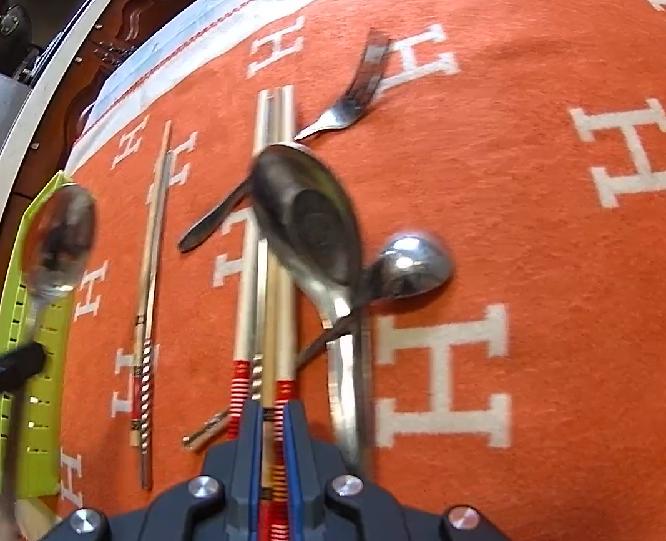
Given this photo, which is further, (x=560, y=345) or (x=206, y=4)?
(x=206, y=4)

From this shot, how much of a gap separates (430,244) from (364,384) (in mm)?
53

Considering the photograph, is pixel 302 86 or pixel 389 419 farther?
pixel 302 86

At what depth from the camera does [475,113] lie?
0.141 m

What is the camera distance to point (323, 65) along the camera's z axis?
0.197 meters

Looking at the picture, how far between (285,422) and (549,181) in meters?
0.120

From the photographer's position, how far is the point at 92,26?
22.22 inches

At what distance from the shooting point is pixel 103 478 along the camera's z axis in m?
0.183

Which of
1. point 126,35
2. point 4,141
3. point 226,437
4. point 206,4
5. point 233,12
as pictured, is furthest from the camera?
point 126,35

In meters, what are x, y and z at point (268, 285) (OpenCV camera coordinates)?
(-0.026, 0.006, 0.152)

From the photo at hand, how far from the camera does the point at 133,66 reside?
418 millimetres

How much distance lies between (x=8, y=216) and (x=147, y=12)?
68.6cm

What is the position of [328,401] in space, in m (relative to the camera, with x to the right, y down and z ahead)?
(-0.001, 0.047, 0.133)

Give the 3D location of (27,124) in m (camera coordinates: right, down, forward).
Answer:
(-0.464, -0.254, 0.429)

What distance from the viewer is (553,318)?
0.105m

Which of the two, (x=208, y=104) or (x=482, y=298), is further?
(x=208, y=104)

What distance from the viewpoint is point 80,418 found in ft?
0.704

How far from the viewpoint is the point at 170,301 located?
0.649ft

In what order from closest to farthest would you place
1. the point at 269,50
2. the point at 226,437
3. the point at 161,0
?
the point at 226,437, the point at 269,50, the point at 161,0

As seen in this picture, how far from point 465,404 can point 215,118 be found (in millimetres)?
226

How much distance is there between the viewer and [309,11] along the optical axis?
228mm

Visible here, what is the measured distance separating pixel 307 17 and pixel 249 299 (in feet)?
0.668

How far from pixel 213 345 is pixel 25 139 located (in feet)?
1.784
